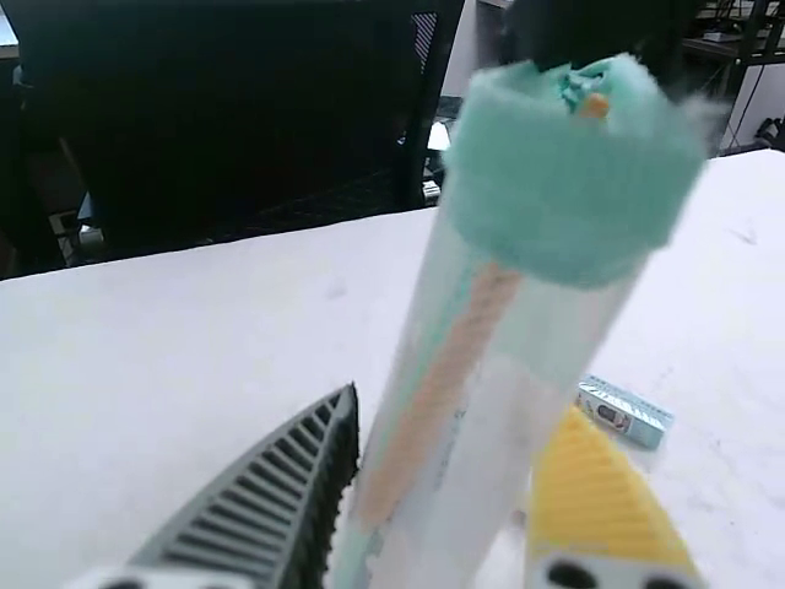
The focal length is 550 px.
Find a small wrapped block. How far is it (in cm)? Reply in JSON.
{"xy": [622, 412], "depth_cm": 29.8}
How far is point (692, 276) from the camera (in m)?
0.432
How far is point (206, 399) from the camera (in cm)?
31.9
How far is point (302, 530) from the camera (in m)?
0.087
